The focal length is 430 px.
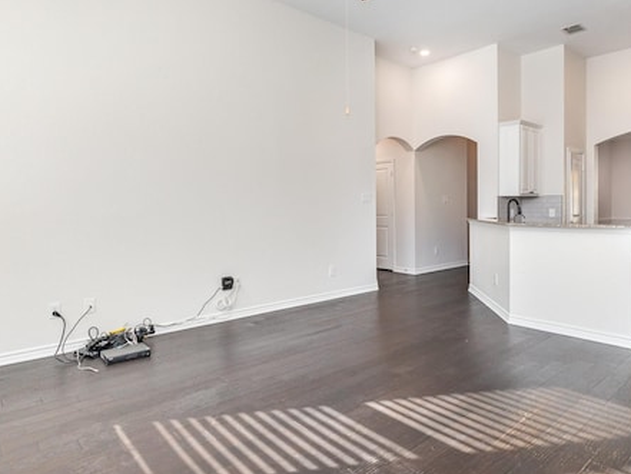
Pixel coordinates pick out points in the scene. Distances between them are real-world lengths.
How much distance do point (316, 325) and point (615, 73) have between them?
19.5 feet

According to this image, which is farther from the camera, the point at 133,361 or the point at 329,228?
the point at 329,228

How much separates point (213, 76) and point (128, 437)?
3.33m

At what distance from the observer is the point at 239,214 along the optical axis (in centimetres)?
465

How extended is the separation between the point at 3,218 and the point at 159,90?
64.0 inches

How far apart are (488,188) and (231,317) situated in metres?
4.02

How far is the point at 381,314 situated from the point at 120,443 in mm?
2876

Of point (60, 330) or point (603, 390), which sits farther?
point (60, 330)

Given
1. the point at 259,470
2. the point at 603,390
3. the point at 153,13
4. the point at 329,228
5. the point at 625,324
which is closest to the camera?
the point at 259,470

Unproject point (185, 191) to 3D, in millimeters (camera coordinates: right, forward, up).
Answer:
(-1235, 4278, 450)

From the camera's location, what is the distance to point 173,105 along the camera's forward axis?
13.7 ft

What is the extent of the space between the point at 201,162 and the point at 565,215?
16.7 ft

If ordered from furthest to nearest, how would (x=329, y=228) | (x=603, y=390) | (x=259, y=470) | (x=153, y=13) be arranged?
(x=329, y=228) → (x=153, y=13) → (x=603, y=390) → (x=259, y=470)

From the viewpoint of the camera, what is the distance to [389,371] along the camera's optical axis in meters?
3.08

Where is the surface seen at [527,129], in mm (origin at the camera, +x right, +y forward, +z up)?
(2993, 5789, 1515)

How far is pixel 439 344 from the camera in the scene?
11.8 feet

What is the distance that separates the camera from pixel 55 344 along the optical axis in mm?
3717

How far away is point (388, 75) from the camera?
6.48 meters

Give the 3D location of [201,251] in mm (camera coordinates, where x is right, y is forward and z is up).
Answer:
(-1113, 4419, -131)

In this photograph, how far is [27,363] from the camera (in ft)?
11.7

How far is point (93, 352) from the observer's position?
3.66 m

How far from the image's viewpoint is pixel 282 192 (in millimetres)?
4953
